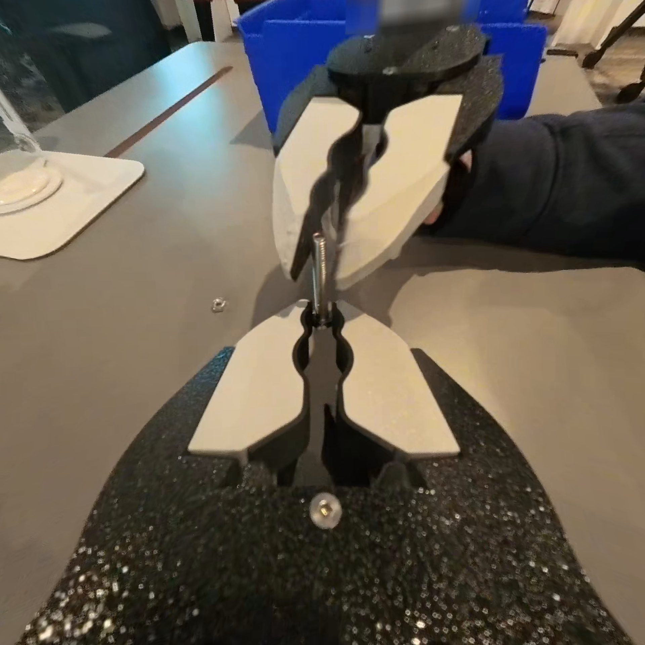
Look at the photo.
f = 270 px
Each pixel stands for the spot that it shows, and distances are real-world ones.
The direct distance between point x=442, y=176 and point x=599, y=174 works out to 7.2 inches.
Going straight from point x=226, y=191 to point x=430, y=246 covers 8.6 inches.
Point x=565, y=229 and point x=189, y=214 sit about 12.9 inches from each other.
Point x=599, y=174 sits 7.4 inches from the camera.
